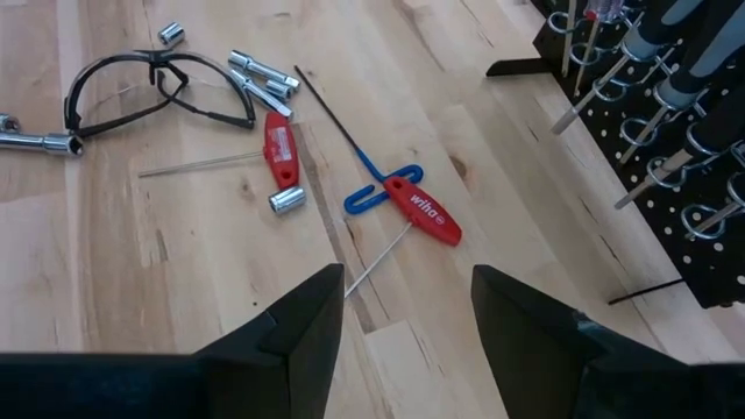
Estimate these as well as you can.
Prompt: In 3D, how far are the fingertips from the red T-handle hex key near [421, 212]?
Response: 193 millimetres

